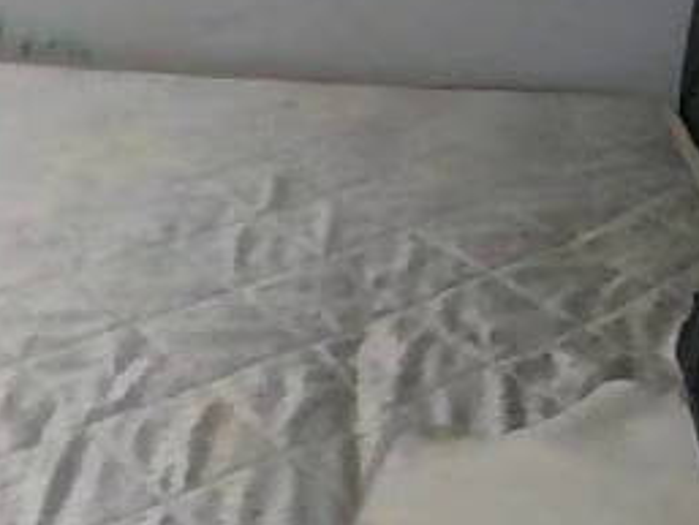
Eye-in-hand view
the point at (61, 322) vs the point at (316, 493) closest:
point at (316, 493)
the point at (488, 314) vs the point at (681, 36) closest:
point at (488, 314)
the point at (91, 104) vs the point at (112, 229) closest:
point at (112, 229)
